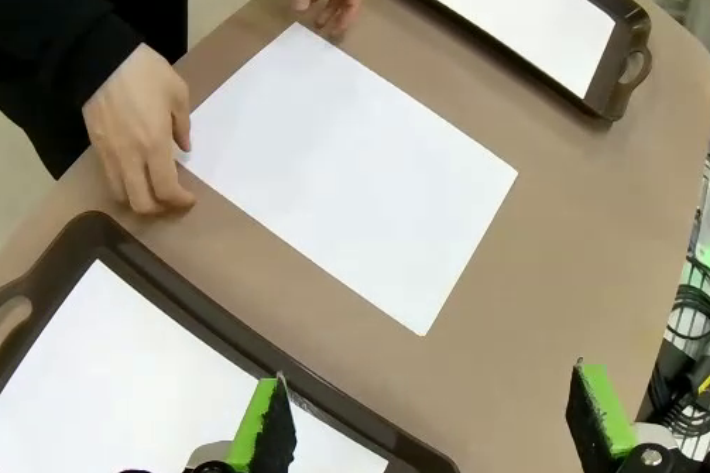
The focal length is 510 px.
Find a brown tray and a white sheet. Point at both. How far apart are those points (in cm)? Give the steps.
Brown tray: at (624, 65), depth ≈ 65.8 cm
White sheet: at (308, 140), depth ≈ 48.3 cm
Offset across the image ≈ 43.5 cm
Depth offset = 65.8 − 48.3 = 17.5 cm
Straight-line distance = √(offset across the image² + depth offset²) = √(43.5² + 17.5²) = 46.9 cm
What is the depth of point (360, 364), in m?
0.419
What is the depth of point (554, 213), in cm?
53.4
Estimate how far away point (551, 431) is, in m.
0.442
